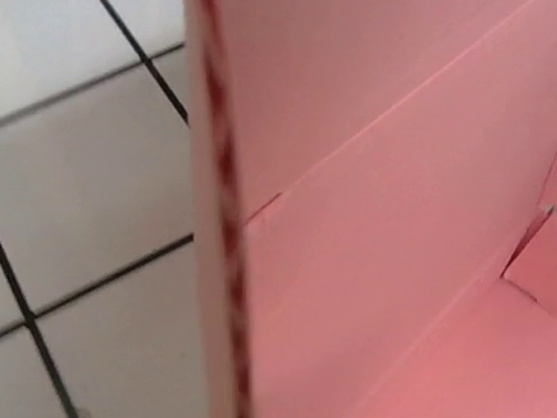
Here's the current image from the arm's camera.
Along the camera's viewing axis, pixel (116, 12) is 12.4 in out.
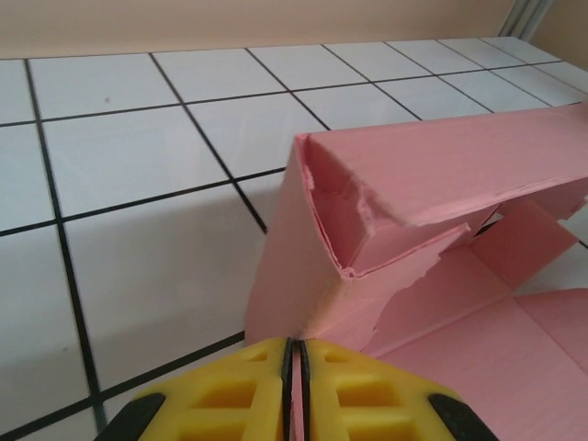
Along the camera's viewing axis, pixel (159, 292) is 6.7 in out.
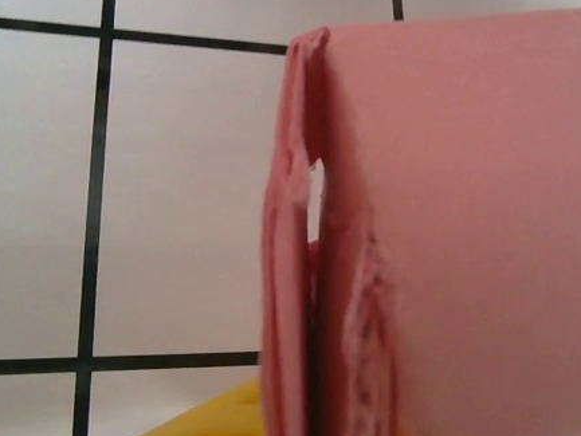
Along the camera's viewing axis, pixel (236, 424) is 2.9 in out.
